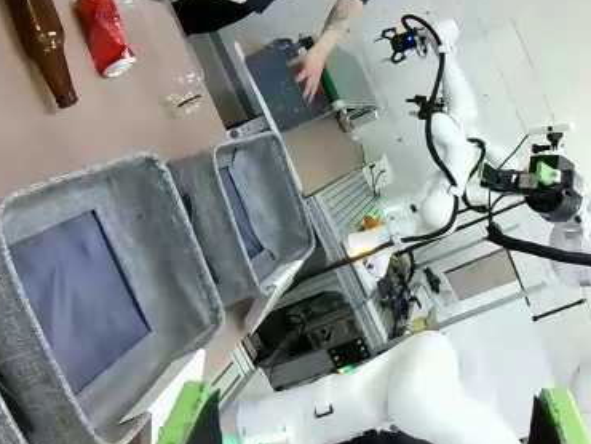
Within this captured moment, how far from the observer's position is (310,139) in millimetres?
2225

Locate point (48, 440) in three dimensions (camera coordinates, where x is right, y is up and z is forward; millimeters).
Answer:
(-209, -178, 430)

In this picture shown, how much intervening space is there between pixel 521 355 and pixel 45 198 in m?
1.718

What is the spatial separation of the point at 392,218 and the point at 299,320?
58.7 cm

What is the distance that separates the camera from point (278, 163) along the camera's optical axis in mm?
1018

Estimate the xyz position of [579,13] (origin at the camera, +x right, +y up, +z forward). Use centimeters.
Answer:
(154.8, 118.4, 281.5)

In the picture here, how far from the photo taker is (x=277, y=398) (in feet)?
3.275

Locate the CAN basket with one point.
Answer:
(256, 206)

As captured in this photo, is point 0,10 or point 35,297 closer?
point 35,297

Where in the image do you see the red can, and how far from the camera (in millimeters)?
(103, 29), 757 millimeters

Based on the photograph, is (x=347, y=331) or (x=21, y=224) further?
(x=347, y=331)

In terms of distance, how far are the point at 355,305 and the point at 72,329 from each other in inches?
61.40

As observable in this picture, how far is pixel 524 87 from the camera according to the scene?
2.965m

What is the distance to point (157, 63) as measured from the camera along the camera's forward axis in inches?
37.21

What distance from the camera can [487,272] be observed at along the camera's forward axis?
102.97 inches

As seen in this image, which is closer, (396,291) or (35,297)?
(35,297)

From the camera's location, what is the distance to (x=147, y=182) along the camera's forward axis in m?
0.650

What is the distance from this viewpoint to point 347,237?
215.0cm

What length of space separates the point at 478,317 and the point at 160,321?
1.511 m
